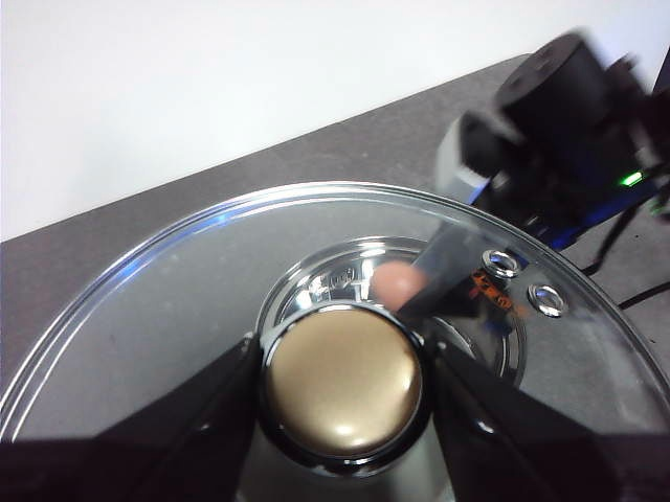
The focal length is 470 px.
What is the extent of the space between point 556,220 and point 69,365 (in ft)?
0.883

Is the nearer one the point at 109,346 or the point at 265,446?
the point at 265,446

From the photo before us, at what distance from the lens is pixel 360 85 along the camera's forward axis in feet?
2.915

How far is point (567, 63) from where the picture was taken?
24.9 cm

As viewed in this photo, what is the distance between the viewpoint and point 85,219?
0.768m

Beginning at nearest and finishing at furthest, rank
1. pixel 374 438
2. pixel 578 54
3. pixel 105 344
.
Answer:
pixel 374 438 < pixel 105 344 < pixel 578 54

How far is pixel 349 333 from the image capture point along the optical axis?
0.376 ft

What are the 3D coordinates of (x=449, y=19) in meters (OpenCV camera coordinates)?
(0.202, -0.440, 0.904)

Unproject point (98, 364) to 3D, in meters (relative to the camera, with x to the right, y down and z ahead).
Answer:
(-0.091, 0.042, 0.179)

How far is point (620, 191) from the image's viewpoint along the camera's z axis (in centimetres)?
27.9

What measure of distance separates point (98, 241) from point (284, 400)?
718 millimetres

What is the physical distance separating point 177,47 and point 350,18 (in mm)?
291

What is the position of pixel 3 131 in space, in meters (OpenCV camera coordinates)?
(-0.453, -0.161, 0.636)

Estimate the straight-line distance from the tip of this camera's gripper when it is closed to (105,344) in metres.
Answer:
0.103

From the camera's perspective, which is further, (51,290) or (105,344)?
(51,290)

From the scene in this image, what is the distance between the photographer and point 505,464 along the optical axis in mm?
79

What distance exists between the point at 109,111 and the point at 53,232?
0.215m

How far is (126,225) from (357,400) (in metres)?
0.736

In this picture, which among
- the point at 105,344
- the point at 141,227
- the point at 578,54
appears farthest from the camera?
the point at 141,227

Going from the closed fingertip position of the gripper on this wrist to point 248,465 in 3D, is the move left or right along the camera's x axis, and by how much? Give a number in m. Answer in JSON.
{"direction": "left", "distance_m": 0.026}

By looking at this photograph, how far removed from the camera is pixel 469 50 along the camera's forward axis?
3.202 ft

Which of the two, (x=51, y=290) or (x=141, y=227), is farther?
(x=141, y=227)

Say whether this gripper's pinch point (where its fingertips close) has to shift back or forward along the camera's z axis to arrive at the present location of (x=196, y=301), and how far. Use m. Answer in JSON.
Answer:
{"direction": "forward", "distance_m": 0.065}

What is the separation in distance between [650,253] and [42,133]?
2.820 ft

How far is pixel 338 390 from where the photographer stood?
0.351ft

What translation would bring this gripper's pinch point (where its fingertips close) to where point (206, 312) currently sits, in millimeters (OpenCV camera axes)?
(-56, -2, 65)

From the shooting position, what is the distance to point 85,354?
17.8 centimetres
